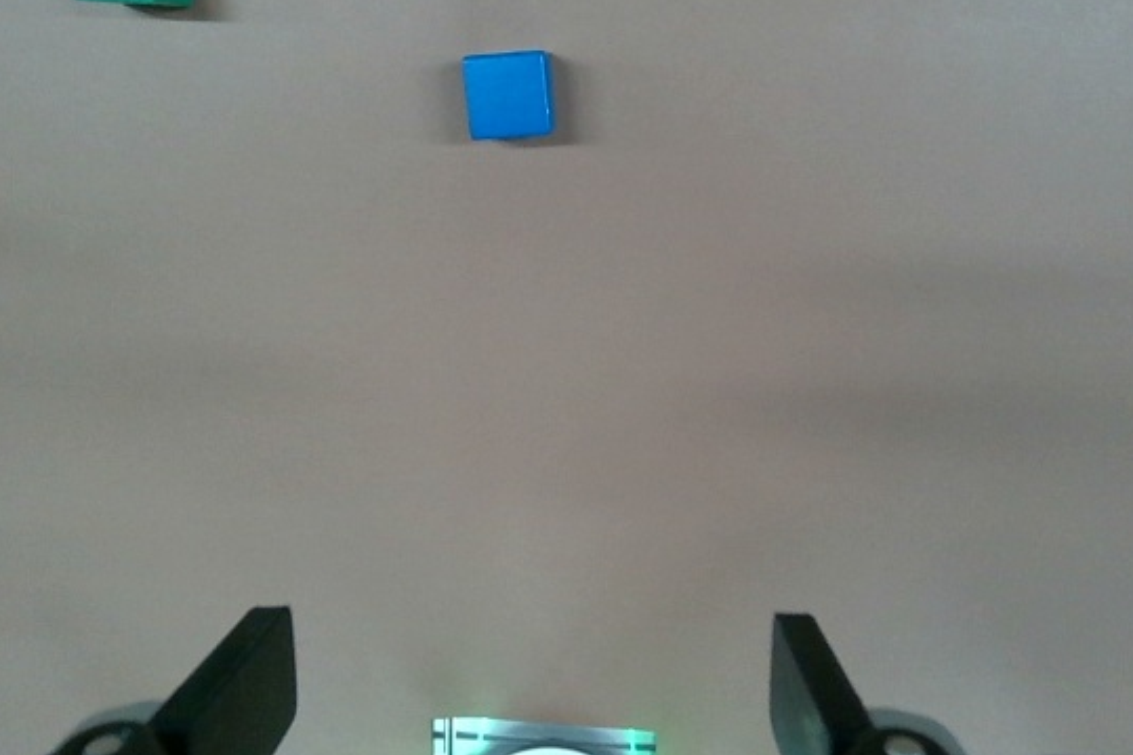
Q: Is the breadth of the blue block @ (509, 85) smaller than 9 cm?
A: yes
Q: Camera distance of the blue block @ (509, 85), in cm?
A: 49.1
